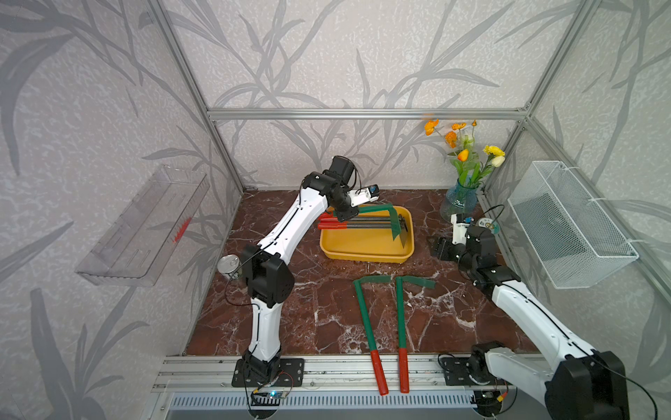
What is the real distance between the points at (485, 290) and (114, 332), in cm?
89.0
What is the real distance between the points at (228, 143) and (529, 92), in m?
1.170
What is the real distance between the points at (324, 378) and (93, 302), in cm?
59.3
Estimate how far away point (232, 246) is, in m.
1.034
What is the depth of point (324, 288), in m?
0.924
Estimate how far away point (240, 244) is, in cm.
104.5
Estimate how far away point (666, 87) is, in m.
0.566
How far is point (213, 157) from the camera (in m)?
1.047
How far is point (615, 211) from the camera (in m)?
0.658
